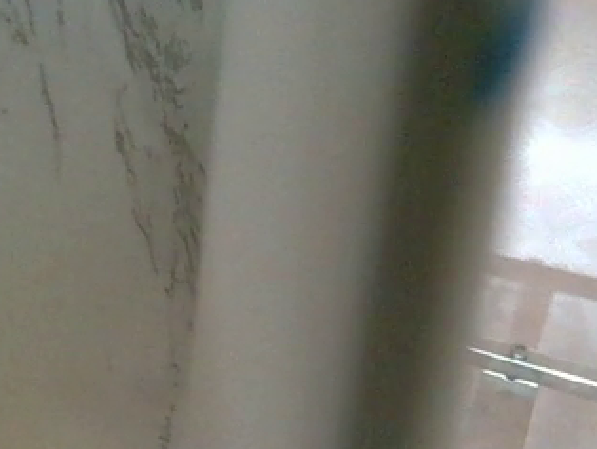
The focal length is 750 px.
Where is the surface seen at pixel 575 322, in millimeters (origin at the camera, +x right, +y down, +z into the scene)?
(175, 64, 491)

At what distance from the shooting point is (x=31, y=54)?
81 mm

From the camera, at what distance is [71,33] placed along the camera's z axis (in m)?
0.09

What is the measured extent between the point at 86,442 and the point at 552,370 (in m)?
0.34

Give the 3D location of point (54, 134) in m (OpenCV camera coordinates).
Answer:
(-0.029, -0.011, 0.087)

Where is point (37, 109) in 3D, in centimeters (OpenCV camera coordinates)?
(-3.0, -1.3, 8.4)

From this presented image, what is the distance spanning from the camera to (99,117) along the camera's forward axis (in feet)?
0.31

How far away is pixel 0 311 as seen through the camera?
82 mm

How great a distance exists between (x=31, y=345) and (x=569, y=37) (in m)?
0.30

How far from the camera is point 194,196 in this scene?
12.0cm

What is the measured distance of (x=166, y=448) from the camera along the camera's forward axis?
0.13 meters

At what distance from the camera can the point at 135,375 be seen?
115mm

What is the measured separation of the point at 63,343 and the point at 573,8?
28.8 centimetres

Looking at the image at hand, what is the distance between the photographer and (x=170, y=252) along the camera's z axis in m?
0.12

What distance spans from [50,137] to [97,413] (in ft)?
0.14

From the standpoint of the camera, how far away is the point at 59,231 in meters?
0.09
